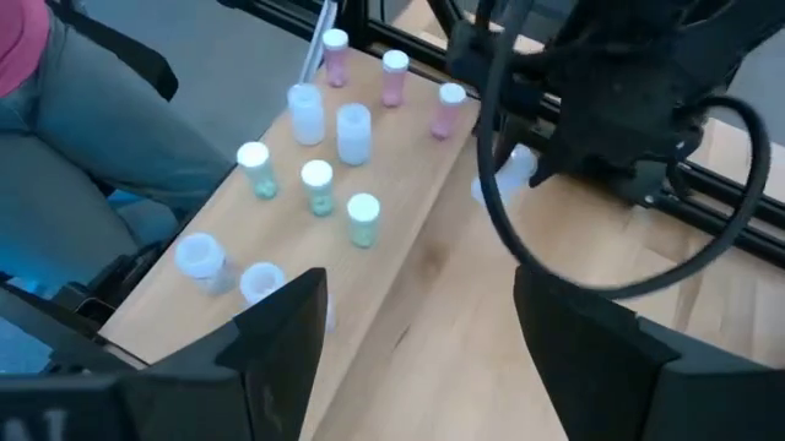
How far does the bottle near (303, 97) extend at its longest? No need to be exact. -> 7 cm
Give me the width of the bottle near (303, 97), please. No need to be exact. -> 3 cm
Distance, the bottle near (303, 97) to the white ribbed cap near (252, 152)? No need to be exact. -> 8 cm
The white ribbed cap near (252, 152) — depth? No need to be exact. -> 35 cm
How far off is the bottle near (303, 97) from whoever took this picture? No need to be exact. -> 38 cm
